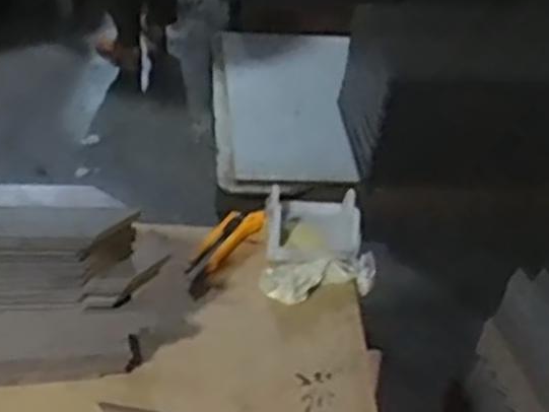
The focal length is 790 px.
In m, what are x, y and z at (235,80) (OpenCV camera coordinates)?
(-0.131, -0.419, 2.680)

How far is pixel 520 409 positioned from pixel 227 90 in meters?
1.550

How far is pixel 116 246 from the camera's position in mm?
696

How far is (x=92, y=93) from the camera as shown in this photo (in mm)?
2651

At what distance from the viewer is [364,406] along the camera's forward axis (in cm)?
75.8

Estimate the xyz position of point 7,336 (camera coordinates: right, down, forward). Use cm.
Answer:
(-24.4, 11.9, 70.3)

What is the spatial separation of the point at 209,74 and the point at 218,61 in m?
0.060

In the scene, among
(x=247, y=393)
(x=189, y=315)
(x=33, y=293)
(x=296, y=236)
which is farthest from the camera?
(x=296, y=236)

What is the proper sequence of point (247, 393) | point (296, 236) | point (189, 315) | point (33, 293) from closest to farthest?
point (33, 293)
point (247, 393)
point (189, 315)
point (296, 236)

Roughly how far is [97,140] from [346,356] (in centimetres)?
187.9

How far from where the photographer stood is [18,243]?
650mm

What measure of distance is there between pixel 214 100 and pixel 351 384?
77.89 inches

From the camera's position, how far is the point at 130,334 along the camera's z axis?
0.726 m

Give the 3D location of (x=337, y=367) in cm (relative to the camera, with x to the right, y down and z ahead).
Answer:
(6.4, 16.4, 80.2)

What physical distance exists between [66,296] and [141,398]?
130mm

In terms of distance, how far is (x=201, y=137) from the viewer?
8.460ft

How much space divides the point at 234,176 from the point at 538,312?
1061 millimetres

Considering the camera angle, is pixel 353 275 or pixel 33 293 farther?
pixel 353 275

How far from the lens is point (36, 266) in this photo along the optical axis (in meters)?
0.662

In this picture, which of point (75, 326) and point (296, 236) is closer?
point (75, 326)

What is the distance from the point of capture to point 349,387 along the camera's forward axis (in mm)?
770

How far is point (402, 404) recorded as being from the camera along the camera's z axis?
1.649m

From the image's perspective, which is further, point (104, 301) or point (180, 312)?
point (180, 312)
